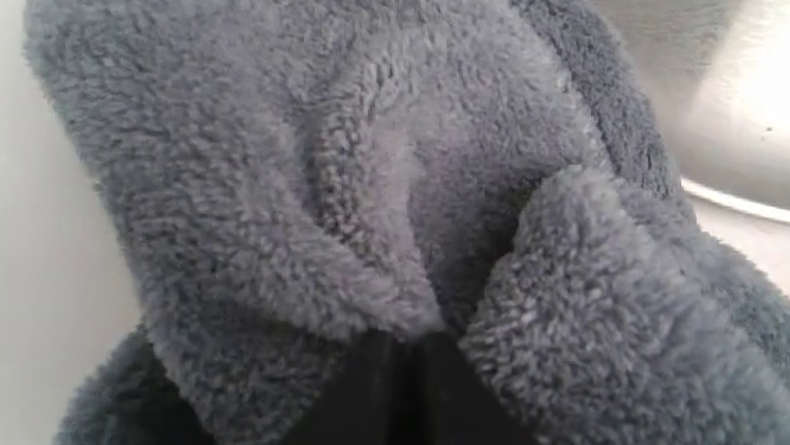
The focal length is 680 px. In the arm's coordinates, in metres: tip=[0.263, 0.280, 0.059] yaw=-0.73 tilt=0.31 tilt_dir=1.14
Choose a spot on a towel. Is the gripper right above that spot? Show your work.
Towel: at (316, 156)
Going straight down, the gripper lands at: (422, 334)
Error right in the picture ≈ -0.017 m
Error up in the picture ≈ 0.046 m
Picture right, in the arm's axes = (cos(yaw), sin(yaw)) = (cos(-0.73), sin(-0.73)) = (0.745, -0.667)
Picture up, in the arm's axes = (-sin(yaw), cos(yaw)) = (0.667, 0.745)
Move = error right * picture right + error up * picture up = -0.017 * (0.745, -0.667) + 0.046 * (0.667, 0.745) = (0.018, 0.046) m
Goal = tip + move = (0.263, 0.280) + (0.018, 0.046) = (0.281, 0.326) m
Length of the move = sqrt(0.018^2 + 0.046^2) = 0.049 m
Lined up (within 0.02 m)? 0.049 >= 0.02, so no
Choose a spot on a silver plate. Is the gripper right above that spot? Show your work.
Silver plate: at (733, 59)
Going straight down, the gripper lands at: (422, 334)
Error right in the picture ≈ 0.078 m
Error up in the picture ≈ 0.074 m
Picture right, in the arm's axes = (cos(yaw), sin(yaw)) = (cos(-0.73), sin(-0.73)) = (0.745, -0.667)
Picture up, in the arm's axes = (-sin(yaw), cos(yaw)) = (0.667, 0.745)
Move = error right * picture right + error up * picture up = 0.078 * (0.745, -0.667) + 0.074 * (0.667, 0.745) = (0.107, 0.003) m
Goal = tip + move = (0.263, 0.280) + (0.107, 0.003) = (0.370, 0.283) m
Length of the move = sqrt(0.107^2 + 0.003^2) = 0.107 m
Lined up (within 0.02 m)? 0.107 >= 0.02, so no
